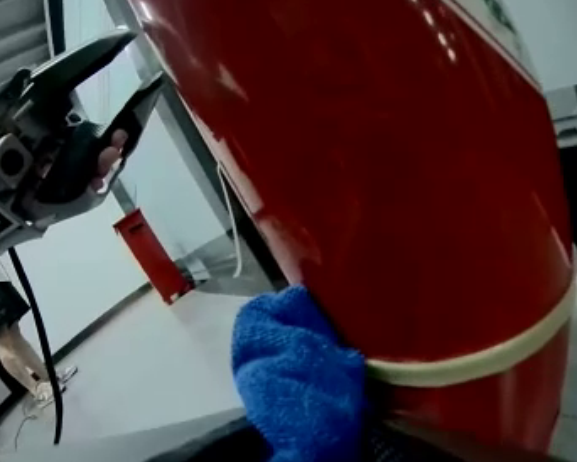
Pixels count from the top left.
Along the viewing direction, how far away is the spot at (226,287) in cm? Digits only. 101.1
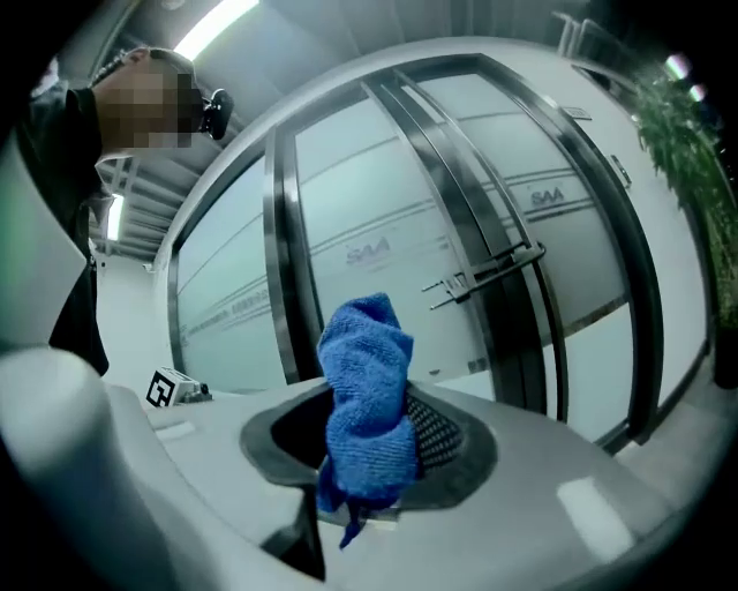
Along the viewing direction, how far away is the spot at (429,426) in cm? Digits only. 7.4
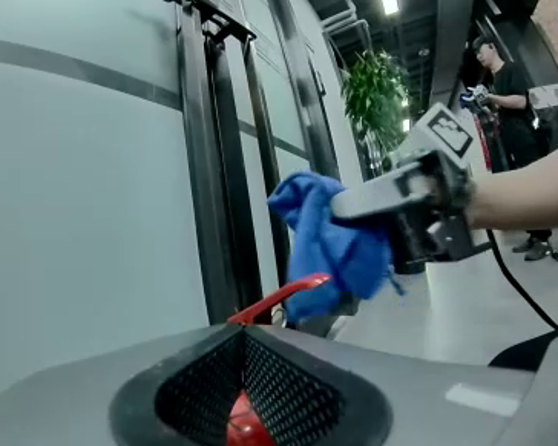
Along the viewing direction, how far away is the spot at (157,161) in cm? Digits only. 39.2
